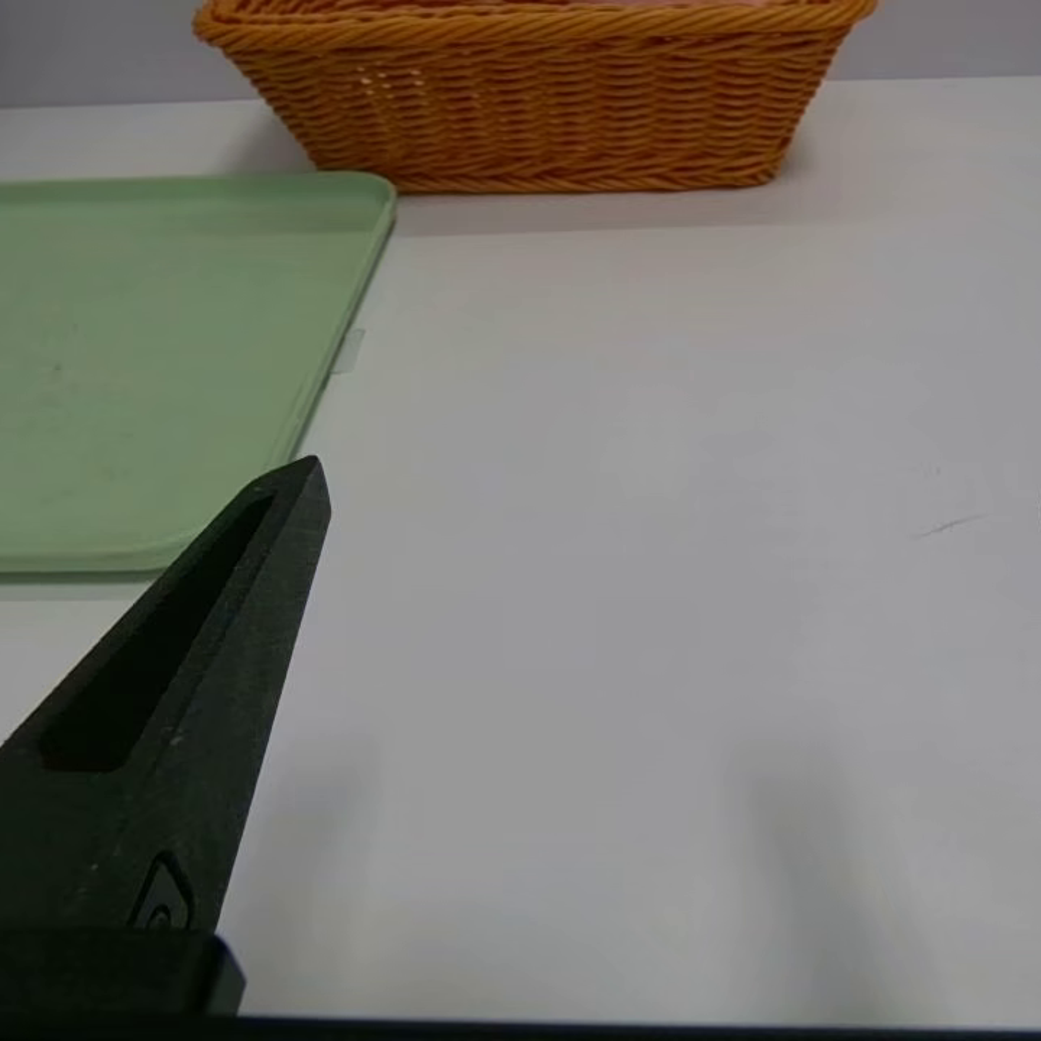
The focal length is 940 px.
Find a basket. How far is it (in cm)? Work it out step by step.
Location: (457, 96)
Opposite edges: (262, 96), (811, 96)
Size in the image = 811 − 262 = 549 px
True size ≈ 24.1 cm
Depth = focal length × true size / size in the image = 940 × 24.1 / 549 = 41.3 cm
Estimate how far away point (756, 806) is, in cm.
20.2
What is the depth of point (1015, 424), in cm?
30.1
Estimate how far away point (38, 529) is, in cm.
27.6
